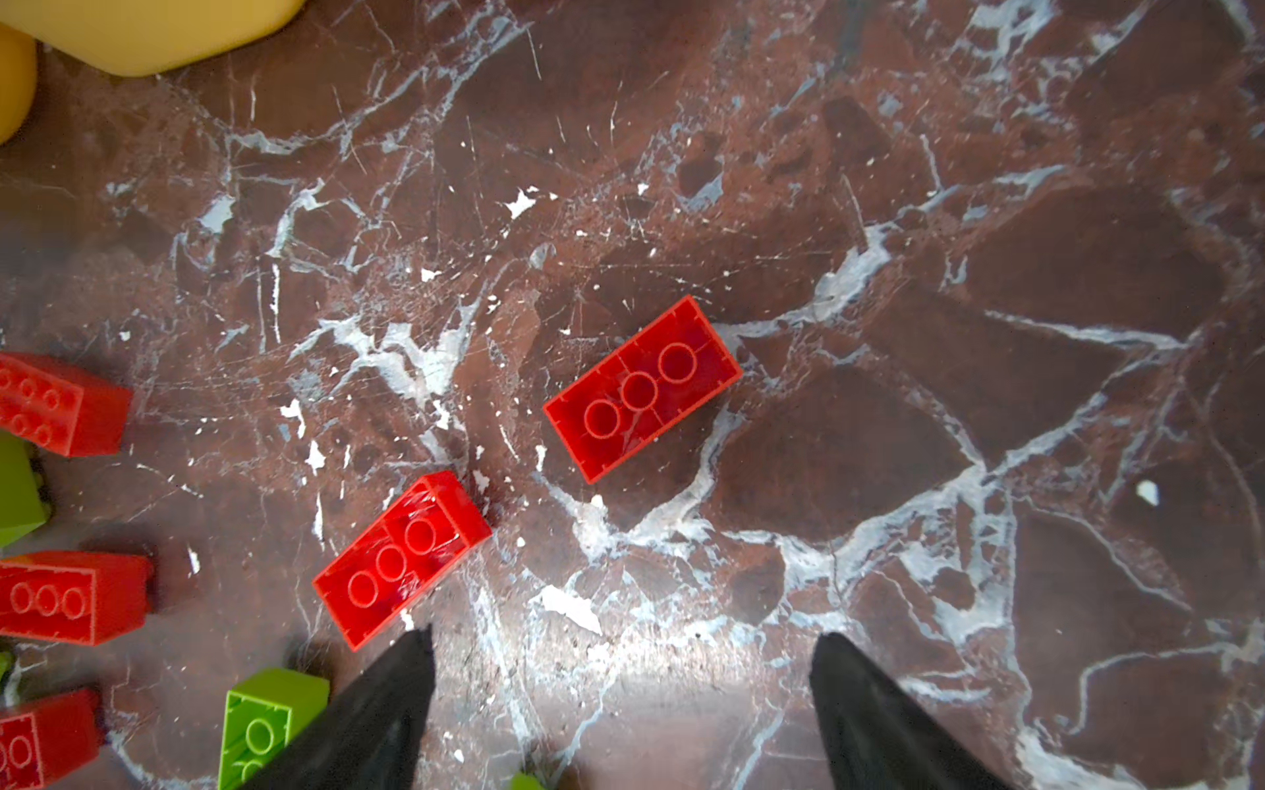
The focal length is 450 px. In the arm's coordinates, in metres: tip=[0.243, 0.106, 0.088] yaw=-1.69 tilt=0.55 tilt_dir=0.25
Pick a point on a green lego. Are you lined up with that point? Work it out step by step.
Green lego: pixel (271, 718)
Spot straight below the gripper: (656, 544)
Error right in the image ~ -0.157 m
Error up in the image ~ -0.069 m
Image right, in the arm's axes = (cos(yaw), sin(yaw)) = (cos(-1.69), sin(-1.69)) = (-0.119, -0.993)
Image up, in the arm's axes = (-sin(yaw), cos(yaw)) = (0.993, -0.119)
Move = error right * image right + error up * image up = -0.157 * (-0.119, -0.993) + (-0.069) * (0.993, -0.119) = (-0.050, 0.164) m
Goal = tip + move = (0.243, 0.106) + (-0.050, 0.164) = (0.193, 0.270) m
Distance to move = sqrt((-0.050)**2 + 0.164**2) = 0.171 m
Lined up (within 0.02 m)? 0.171 >= 0.02, so no
